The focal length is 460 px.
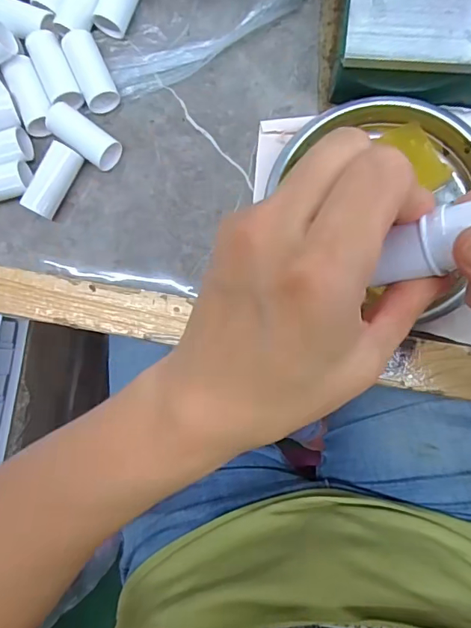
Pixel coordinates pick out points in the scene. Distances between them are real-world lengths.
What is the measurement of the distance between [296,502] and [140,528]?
147 mm

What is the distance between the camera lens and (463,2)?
0.234 meters

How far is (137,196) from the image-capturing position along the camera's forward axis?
0.972 feet

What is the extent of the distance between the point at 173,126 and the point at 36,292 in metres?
0.136

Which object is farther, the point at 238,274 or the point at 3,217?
the point at 3,217

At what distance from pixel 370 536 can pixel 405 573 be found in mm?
30

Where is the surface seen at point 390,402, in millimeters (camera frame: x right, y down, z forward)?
(130, 74, 382)

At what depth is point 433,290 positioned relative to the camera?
177 millimetres

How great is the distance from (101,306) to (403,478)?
10.67 inches

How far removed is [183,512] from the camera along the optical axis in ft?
1.293

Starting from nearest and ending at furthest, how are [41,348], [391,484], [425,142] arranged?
[425,142] → [391,484] → [41,348]

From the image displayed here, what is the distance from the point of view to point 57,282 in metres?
0.273

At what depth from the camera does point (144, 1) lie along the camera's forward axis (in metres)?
0.302

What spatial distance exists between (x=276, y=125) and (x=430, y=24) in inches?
3.72

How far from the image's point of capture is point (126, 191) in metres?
0.297

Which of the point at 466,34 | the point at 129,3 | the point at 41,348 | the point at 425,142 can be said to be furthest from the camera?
the point at 41,348

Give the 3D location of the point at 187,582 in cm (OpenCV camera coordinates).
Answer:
(-3.5, 19.4, 33.1)

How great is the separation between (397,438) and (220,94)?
29.1cm

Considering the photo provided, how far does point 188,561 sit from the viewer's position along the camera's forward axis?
348 mm

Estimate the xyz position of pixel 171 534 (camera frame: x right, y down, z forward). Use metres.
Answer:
(-0.055, 0.189, 0.392)

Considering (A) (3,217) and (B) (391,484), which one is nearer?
(A) (3,217)

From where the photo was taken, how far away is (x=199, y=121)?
29.5 cm

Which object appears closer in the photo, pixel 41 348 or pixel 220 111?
pixel 220 111
